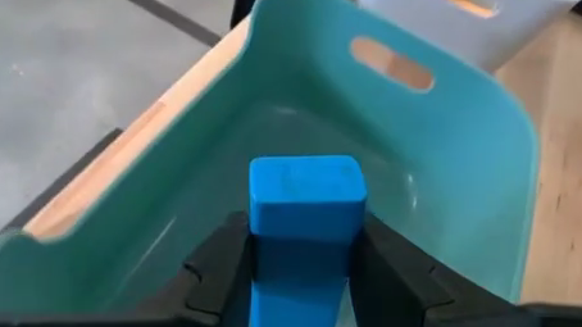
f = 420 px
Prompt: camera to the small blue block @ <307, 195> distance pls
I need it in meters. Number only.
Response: 0.09

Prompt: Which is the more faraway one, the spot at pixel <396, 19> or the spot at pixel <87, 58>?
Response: spot at pixel <87, 58>

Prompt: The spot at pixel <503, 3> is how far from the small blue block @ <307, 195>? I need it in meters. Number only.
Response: 0.25

